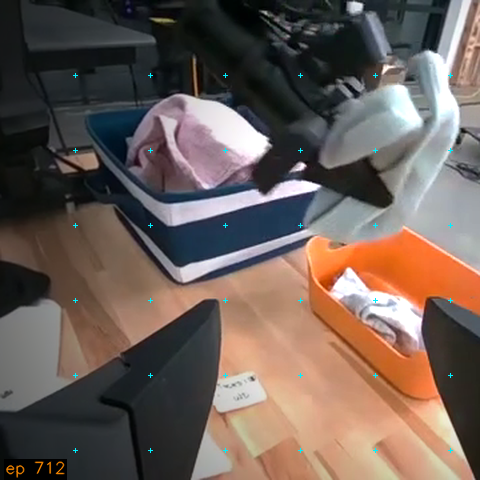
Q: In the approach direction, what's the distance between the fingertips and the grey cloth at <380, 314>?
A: 27.1 centimetres
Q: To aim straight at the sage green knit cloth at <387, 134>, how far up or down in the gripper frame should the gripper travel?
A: up 2.4 centimetres
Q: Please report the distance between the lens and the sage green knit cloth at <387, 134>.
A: 27.1 centimetres
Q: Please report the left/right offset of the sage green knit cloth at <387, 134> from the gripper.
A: right 5.1 centimetres
